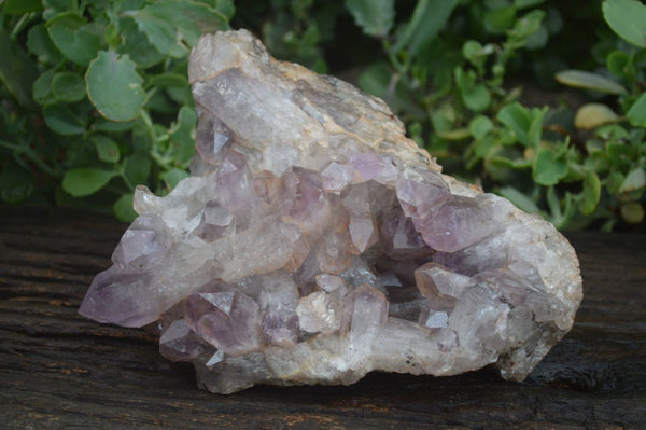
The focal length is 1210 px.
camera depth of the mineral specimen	44.2 cm
